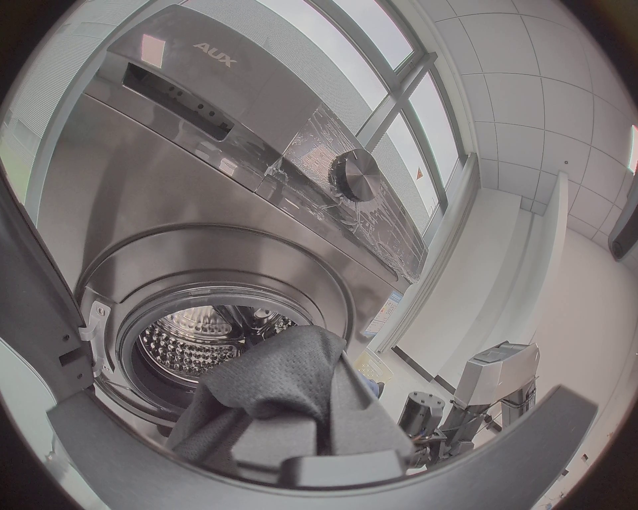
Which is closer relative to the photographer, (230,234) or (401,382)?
(230,234)

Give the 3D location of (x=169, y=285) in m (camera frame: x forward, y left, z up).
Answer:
(0.138, 0.149, -0.031)

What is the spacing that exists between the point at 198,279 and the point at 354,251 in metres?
0.188

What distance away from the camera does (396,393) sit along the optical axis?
1165 millimetres

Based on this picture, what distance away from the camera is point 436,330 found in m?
1.830

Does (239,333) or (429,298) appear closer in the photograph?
(239,333)

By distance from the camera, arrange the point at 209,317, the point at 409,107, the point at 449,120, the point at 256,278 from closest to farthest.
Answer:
the point at 256,278 → the point at 209,317 → the point at 409,107 → the point at 449,120

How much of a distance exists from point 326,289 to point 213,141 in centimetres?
21.4

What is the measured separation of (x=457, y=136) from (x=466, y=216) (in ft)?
3.463

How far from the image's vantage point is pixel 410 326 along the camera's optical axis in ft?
6.807

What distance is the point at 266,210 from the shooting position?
0.506ft

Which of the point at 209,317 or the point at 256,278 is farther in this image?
the point at 209,317

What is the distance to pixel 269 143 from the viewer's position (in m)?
0.124

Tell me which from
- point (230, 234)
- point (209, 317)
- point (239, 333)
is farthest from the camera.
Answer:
point (239, 333)

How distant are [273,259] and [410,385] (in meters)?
2.092

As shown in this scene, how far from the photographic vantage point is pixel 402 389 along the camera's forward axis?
4.164ft

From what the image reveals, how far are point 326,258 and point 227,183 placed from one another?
135 mm

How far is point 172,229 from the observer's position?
0.121 metres

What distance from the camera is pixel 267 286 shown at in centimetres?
19.7

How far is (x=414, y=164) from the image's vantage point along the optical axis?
4.518 feet

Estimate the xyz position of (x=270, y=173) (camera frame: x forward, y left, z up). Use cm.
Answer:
(14.0, 4.2, 7.2)

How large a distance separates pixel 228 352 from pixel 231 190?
553mm

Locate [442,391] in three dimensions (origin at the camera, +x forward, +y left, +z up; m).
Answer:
(1.513, -1.567, -1.742)
